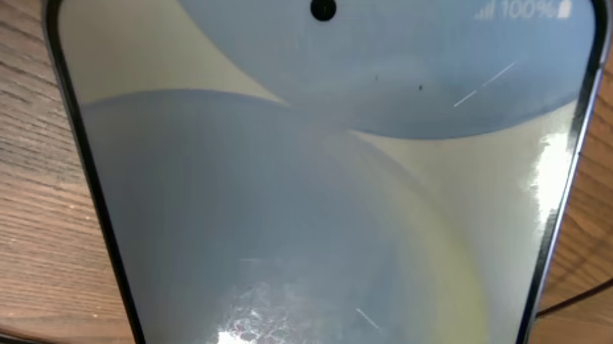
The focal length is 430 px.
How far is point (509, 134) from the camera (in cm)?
6.1
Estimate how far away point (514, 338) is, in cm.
7.7
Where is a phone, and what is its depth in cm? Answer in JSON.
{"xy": [331, 130], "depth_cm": 6.1}
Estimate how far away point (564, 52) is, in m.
0.055
